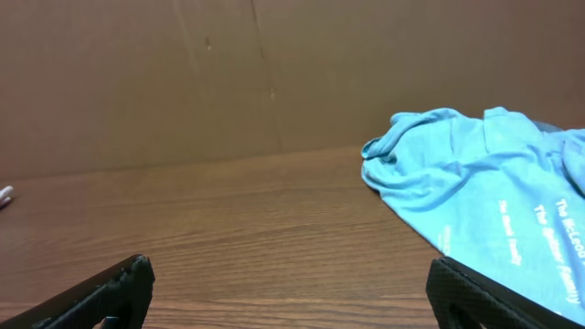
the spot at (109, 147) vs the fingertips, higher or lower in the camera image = Higher
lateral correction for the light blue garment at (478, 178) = Right
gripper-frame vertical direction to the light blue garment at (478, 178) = Down
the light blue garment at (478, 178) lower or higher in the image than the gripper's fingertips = Higher
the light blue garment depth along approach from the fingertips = 258 millimetres
